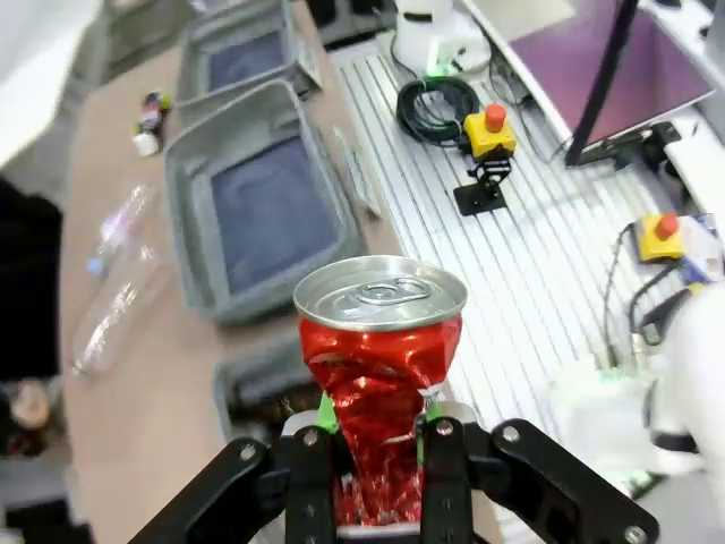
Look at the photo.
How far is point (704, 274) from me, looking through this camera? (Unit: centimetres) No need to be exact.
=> 55 cm.
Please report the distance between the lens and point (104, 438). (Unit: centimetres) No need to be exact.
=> 51 cm.
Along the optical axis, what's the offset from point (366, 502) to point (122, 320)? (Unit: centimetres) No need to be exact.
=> 46 cm.
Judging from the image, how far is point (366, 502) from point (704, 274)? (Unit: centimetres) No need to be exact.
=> 76 cm.
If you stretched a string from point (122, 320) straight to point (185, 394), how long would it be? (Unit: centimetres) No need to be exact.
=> 17 cm.
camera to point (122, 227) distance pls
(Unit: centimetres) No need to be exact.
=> 58 cm.
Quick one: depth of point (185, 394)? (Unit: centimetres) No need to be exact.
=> 51 cm.
